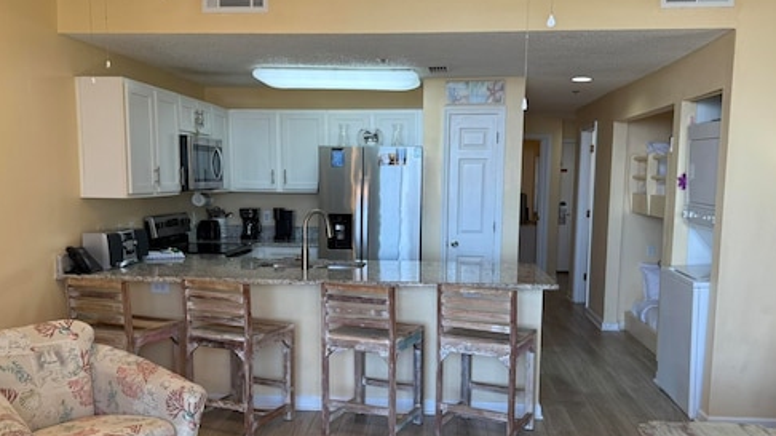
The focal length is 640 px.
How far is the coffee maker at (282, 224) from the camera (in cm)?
640.2
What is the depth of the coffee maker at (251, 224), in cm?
640.6
